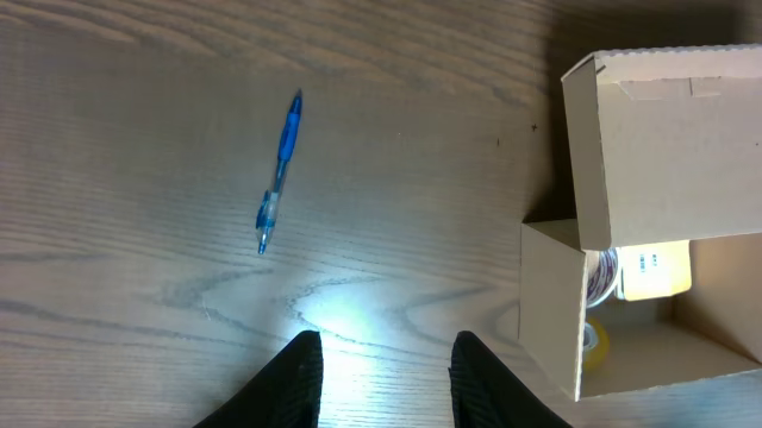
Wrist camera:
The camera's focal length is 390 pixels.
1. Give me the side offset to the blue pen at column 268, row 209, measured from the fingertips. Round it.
4 in left
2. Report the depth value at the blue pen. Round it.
14 in
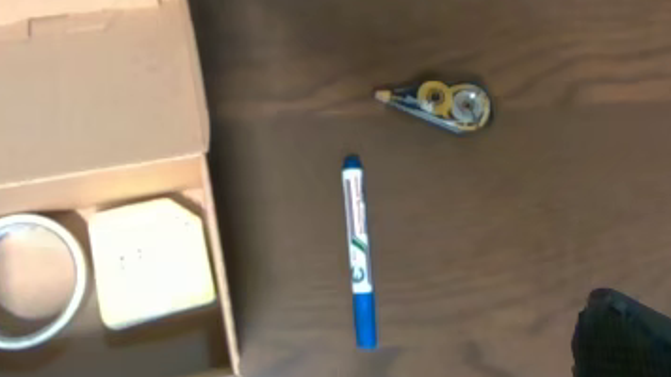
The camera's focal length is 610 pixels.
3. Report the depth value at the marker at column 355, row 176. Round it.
19 in
